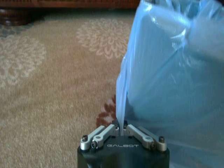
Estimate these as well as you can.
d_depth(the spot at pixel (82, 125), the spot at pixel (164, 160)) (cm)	23
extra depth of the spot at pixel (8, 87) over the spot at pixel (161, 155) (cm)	28
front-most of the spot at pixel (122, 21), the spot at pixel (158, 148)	spot at pixel (158, 148)
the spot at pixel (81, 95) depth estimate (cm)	41
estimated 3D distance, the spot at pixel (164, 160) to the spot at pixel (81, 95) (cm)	34
